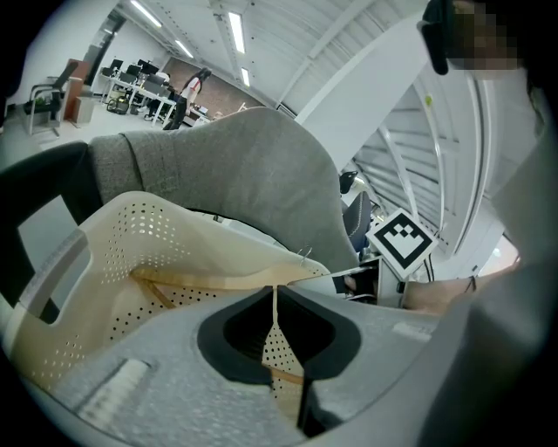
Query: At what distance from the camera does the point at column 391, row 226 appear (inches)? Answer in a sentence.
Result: Measured from the camera, the point at column 391, row 226 is 4.7 in away.
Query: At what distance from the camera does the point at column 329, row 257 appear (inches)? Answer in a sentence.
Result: Measured from the camera, the point at column 329, row 257 is 12.1 in away.
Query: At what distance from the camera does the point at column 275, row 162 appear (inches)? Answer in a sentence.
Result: Measured from the camera, the point at column 275, row 162 is 10.7 in away.
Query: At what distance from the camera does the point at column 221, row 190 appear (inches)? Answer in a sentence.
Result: Measured from the camera, the point at column 221, row 190 is 9.4 in away.
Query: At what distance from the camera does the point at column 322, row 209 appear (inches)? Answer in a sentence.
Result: Measured from the camera, the point at column 322, row 209 is 12.2 in away.
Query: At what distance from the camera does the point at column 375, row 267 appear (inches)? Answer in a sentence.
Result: Measured from the camera, the point at column 375, row 267 is 4.8 in away.
